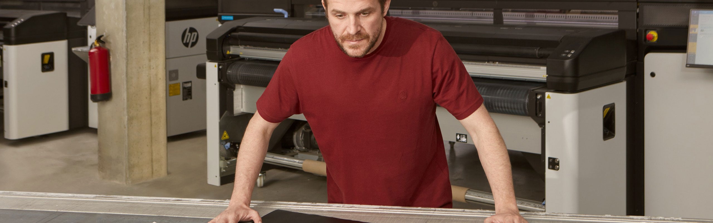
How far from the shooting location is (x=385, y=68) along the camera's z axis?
1621 mm

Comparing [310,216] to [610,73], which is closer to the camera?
[310,216]

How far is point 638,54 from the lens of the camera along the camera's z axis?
3.09 metres

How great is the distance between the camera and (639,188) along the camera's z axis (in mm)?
3199

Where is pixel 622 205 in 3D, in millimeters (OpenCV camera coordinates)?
(1174, 413, 3080)

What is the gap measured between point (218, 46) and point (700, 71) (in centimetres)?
239

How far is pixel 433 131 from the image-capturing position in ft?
5.77

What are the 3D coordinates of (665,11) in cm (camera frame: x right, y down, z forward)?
(131, -43, 297)

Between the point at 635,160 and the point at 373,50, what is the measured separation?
2.02 m

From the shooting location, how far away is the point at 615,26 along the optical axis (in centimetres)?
315

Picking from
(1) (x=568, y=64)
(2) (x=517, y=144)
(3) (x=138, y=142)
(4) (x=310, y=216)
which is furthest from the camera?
(3) (x=138, y=142)

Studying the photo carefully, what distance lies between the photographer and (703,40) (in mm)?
2814

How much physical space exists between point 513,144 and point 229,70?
5.33 ft

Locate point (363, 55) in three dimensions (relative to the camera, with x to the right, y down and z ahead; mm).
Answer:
(16, -123, 1541)

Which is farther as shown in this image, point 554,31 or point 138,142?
point 138,142

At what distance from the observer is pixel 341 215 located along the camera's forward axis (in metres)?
1.54

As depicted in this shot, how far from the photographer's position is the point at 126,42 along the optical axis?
414cm

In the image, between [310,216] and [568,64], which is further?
[568,64]

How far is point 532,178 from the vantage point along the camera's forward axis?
4.52 meters

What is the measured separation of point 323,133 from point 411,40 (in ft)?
1.05

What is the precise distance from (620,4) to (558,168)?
0.82 meters

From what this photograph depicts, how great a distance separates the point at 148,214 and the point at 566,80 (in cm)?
171

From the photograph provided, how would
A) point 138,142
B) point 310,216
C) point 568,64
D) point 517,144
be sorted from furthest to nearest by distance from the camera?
point 138,142
point 517,144
point 568,64
point 310,216
